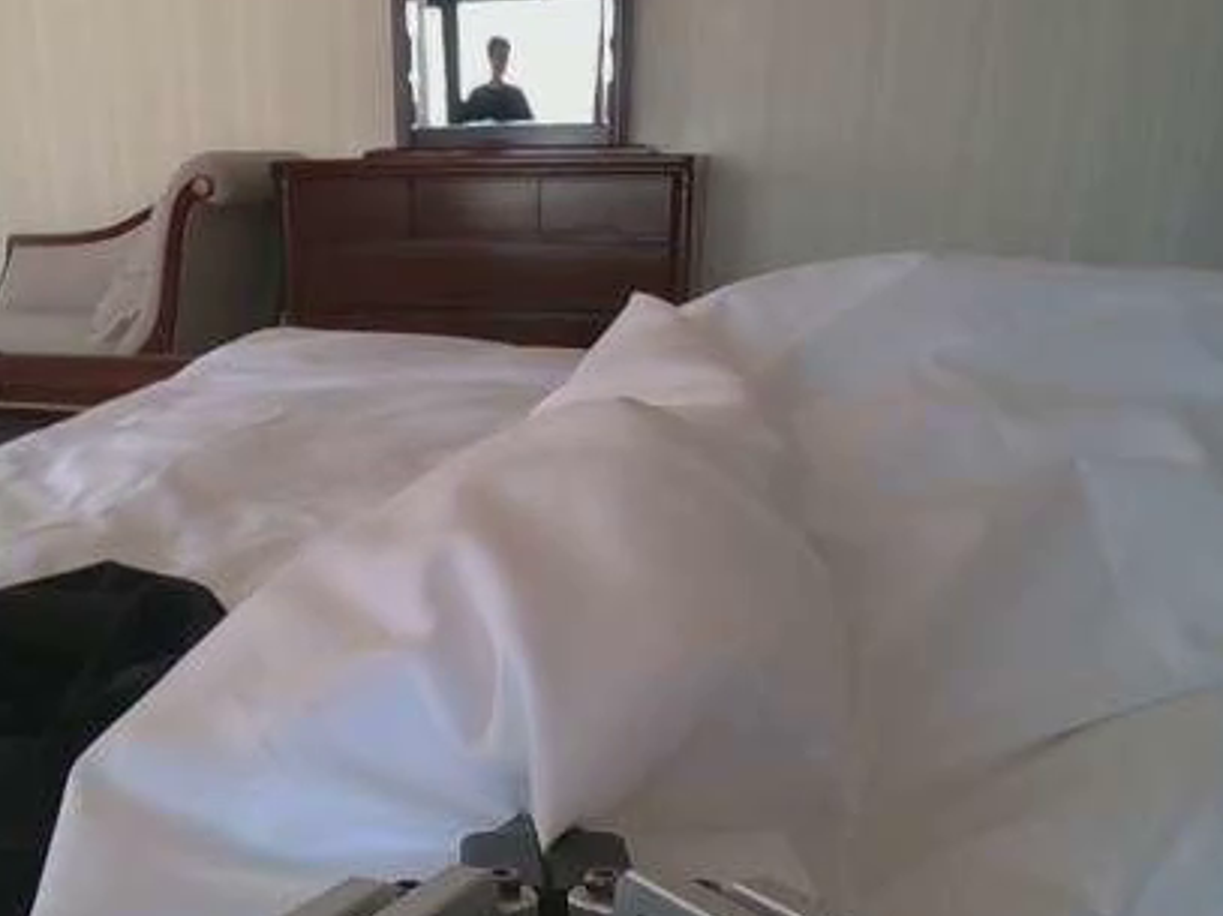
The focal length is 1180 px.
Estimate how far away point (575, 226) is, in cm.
307.3
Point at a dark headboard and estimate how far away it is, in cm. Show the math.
Position in the image: (515, 244)
Endpoints: (286, 246), (692, 246)
Size in pixels = 692 - 286 = 406 px
Real size: about 111.3 cm
Depth = focal length * real size / size in pixels = 1180 * 111.3 / 406 = 323.5 cm
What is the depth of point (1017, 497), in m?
0.432
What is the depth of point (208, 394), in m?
1.406
